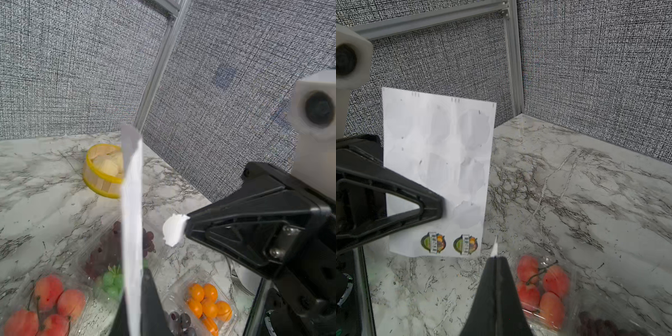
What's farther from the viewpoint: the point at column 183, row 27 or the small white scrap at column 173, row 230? the point at column 183, row 27
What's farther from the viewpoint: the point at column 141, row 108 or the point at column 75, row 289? the point at column 141, row 108
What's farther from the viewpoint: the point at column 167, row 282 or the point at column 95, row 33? the point at column 95, row 33
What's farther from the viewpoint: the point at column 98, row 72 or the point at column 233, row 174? the point at column 233, row 174
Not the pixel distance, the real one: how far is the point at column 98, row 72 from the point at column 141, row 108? 282 mm
